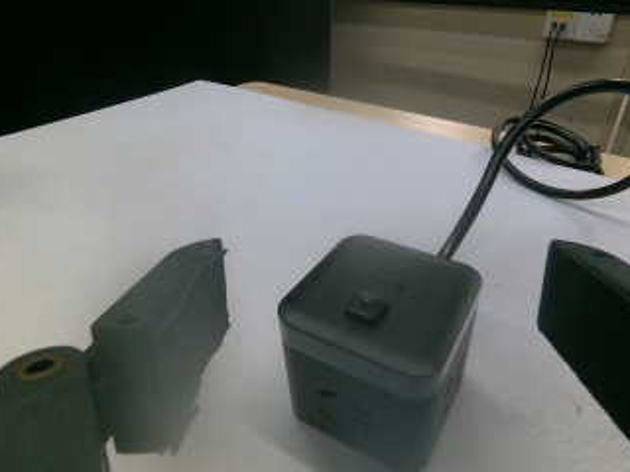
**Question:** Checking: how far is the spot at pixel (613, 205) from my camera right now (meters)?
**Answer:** 0.295 m

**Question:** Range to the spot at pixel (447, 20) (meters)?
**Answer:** 1.381 m

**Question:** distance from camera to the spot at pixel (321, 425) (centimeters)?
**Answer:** 16.6 cm

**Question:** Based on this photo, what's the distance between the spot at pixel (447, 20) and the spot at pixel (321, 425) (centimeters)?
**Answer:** 151.2 cm

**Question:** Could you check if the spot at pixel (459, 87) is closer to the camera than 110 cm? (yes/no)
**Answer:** No

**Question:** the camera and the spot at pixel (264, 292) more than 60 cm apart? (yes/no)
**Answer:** No

